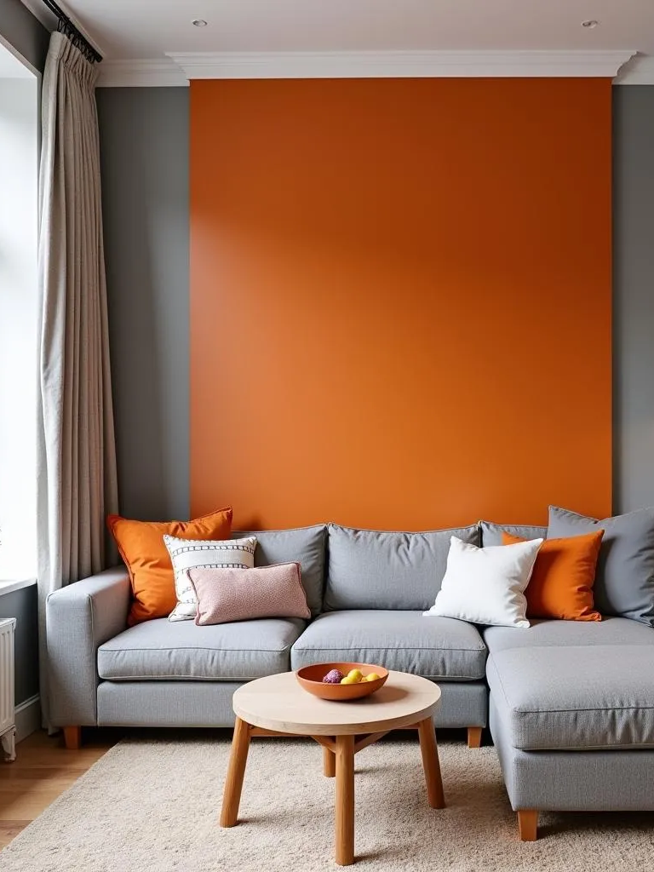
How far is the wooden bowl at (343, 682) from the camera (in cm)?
251.0
